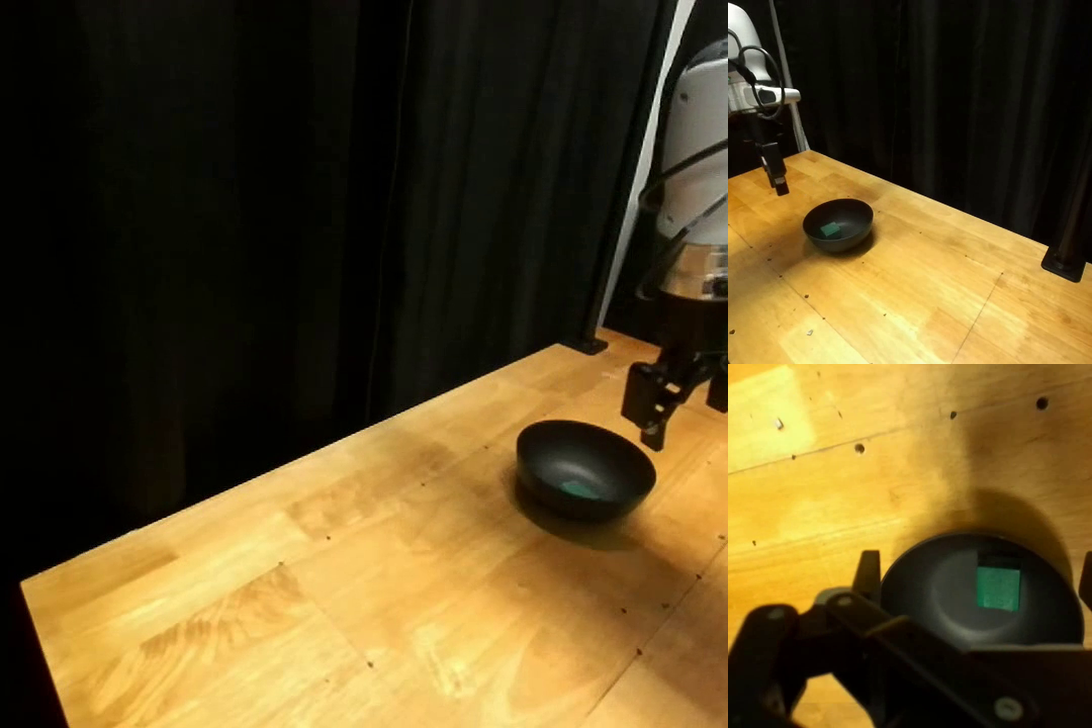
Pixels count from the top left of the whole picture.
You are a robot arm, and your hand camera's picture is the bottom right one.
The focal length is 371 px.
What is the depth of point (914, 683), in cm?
8.2
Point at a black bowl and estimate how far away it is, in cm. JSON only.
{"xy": [919, 586], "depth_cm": 37.2}
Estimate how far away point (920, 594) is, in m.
0.37
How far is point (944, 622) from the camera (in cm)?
38.5
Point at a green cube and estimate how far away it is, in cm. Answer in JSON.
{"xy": [998, 589], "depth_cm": 34.4}
